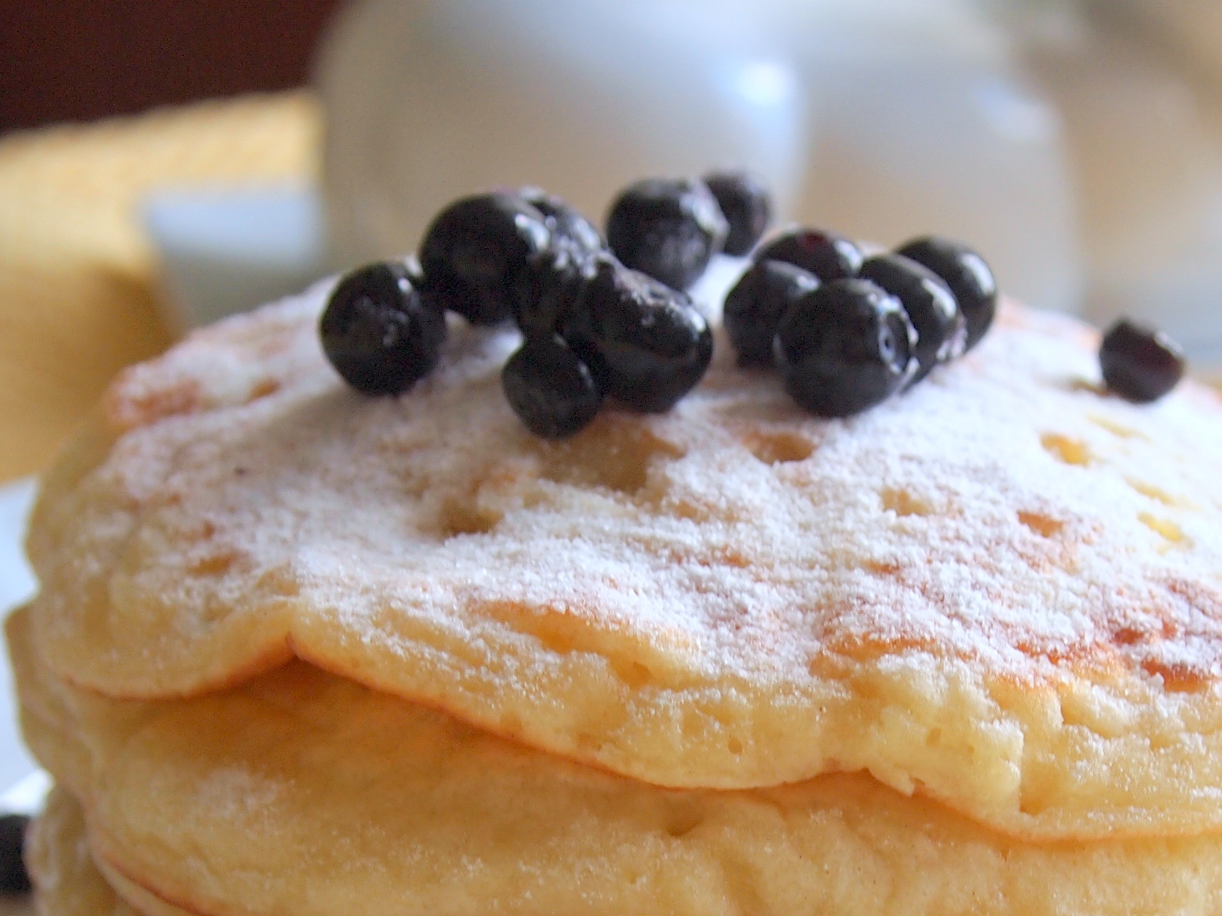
The top pancake at pixel <790, 579> sits 25.3cm from the camera.
From the viewpoint of this photo, the pile of blueberries on pancakes at pixel <656, 323> is 26.3cm away.
Relative to the camera, the pancake at pixel <767, 845> sits at a depth of 24.5cm.
Measured from the camera, point <910, 791> is 24.6cm away.
From point <1183, 623> to the top pancake at pixel <790, 579> it is 2.9cm.
